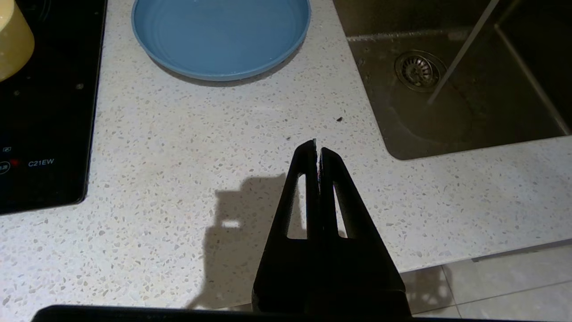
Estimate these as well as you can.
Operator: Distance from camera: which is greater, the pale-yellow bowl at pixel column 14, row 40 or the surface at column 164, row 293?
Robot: the pale-yellow bowl at pixel column 14, row 40
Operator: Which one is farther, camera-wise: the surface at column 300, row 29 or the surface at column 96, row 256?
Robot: the surface at column 300, row 29
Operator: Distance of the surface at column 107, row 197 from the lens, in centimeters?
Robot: 26.3 cm
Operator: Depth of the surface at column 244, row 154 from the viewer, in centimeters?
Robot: 28.4 cm
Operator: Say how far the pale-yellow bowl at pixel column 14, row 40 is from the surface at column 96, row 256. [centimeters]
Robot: 23.7 cm
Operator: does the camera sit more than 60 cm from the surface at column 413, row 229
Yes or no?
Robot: no
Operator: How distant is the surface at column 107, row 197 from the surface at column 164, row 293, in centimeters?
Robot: 10.3 cm
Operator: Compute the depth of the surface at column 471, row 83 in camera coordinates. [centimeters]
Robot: 61.8 cm
